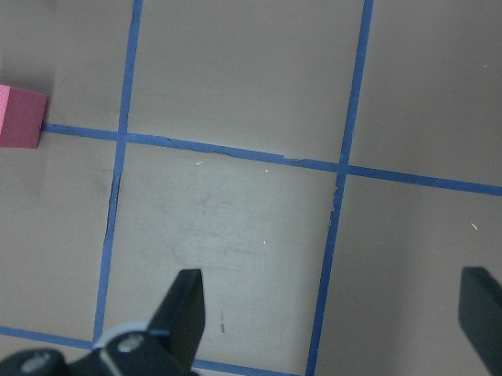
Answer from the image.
Query: Gripper frame: the pinkish-red block at (21,106)'s up/down offset from the tool axis, in millimetres? Answer in JSON. Use signs: + is up.
Result: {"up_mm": 50}
Query: How far do I need to slide sideways to line up with the pinkish-red block at (21,106), in millimetres? Answer in JSON. Positive means right.
Result: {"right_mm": -294}
Query: Give me the range from the camera to the pinkish-red block at (21,106). Use millimetres. Answer in JSON.
Result: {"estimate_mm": 423}
